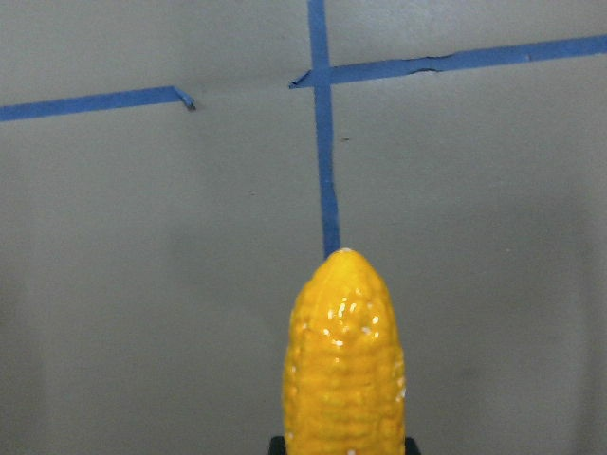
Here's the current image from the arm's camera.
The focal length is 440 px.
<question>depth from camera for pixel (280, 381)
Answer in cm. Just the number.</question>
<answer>25.9</answer>
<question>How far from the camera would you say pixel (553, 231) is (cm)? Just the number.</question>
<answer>24.0</answer>
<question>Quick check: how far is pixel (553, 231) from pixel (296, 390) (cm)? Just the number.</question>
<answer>18.5</answer>
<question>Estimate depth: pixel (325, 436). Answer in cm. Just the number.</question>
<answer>11.9</answer>
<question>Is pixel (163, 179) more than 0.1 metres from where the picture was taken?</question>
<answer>yes</answer>
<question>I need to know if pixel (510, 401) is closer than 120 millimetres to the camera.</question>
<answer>no</answer>
